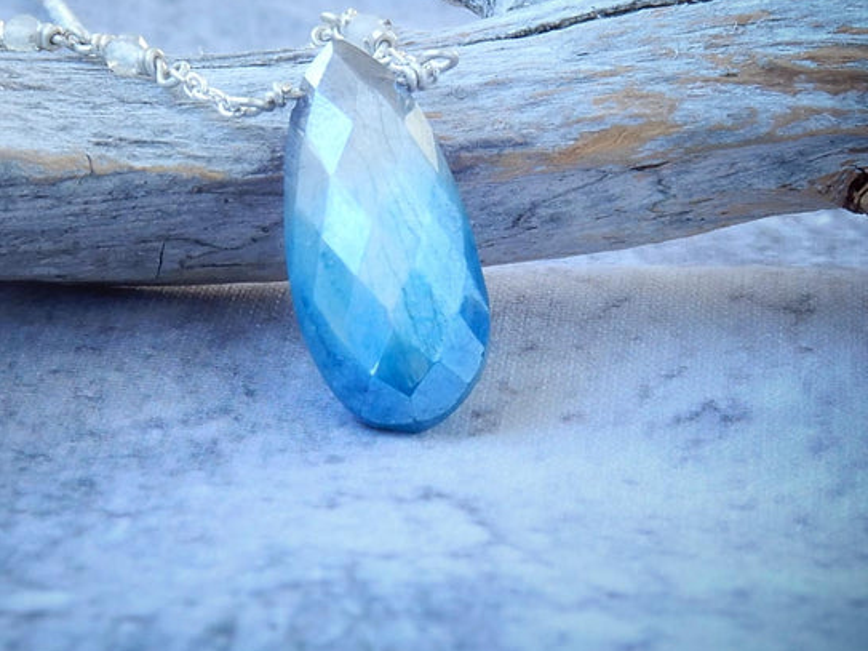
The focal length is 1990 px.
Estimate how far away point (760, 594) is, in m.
0.133
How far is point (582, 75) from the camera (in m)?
0.167
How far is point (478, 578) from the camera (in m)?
0.134
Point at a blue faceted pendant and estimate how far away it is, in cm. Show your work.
Position in the image: (381, 248)
Edge pixels: (333, 40), (419, 431)
Size in the image = sqrt((419 - 333)**2 + (431 - 40)**2) = 400 px
Physical size ~ 3.1 cm
Depth = focal length * physical size / size in the image = 1990 * 3.1 / 400 = 15.4 cm
